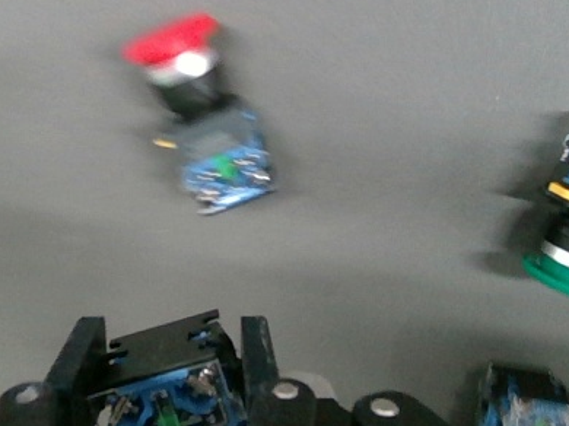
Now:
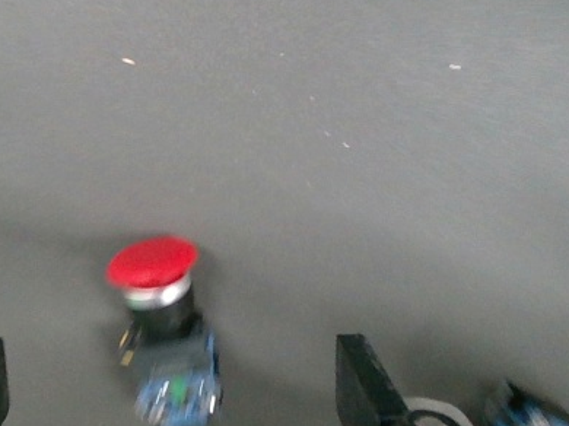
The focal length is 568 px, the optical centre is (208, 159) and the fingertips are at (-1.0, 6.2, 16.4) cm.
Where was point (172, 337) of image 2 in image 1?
[206, 113]
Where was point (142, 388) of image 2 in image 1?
[184, 169]
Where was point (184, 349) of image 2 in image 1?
[222, 123]
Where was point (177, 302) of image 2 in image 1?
[204, 76]
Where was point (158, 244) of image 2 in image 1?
[174, 23]
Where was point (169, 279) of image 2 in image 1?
[190, 48]
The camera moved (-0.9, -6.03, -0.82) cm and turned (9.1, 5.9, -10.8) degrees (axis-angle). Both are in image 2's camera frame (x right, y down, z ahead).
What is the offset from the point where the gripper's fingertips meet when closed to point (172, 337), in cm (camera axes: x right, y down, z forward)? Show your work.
In image 1: (206, 113)
Lens distortion: small
With the camera's turn undone = (206, 113) rotated by (-9.1, -5.9, 10.8) degrees = (148, 198)
Disparity in y = 198 - 337 = -139 px
Pixels from centre = 198 - 159 = 39 px
Depth = (focal length · move down - pixels from centre · move ahead) / disparity = (568 · (-6.03) - 39 · (-0.82)) / (-139) = (-3425.04 - (-31.98)) / (-139) = -3393.06 / (-139) = 24.4 cm
Right of the camera = (x - centre x) · depth / focal length = (172 - 208) · 24.4 / 568 = -1.5 cm
Down from the camera = (y - centre y) · depth / focal length = (337 - 159) · 24.4 / 568 = 7.6 cm
Offset = (right, down, depth) - fingertips = (-1.5, 7.6, 24.4) - (-1.0, 6.2, 16.4) = (-0.5, 1.4, 8.0) cm
Would the fingertips close on that exact spot? no
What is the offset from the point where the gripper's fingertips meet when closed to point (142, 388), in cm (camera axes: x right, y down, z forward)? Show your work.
In image 1: (184, 169)
Lens distortion: small
With the camera's turn undone = (184, 169) rotated by (-9.1, -5.9, 10.8) degrees = (114, 250)
Disparity in y = 250 - 388 = -138 px
Pixels from centre = 250 - 159 = 91 px
Depth = (focal length · move down - pixels from centre · move ahead) / disparity = (568 · (-6.03) - 91 · (-0.82)) / (-138) = (-3425.04 - (-74.62)) / (-138) = -3350.42 / (-138) = 24.3 cm
Right of the camera = (x - centre x) · depth / focal length = (142 - 208) · 24.3 / 568 = -2.8 cm
Down from the camera = (y - centre y) · depth / focal length = (388 - 159) · 24.3 / 568 = 9.8 cm
Offset = (right, down, depth) - fingertips = (-2.8, 9.8, 24.3) - (-1.0, 6.2, 16.4) = (-1.8, 3.6, 7.9) cm
Would the fingertips close on that exact spot? no
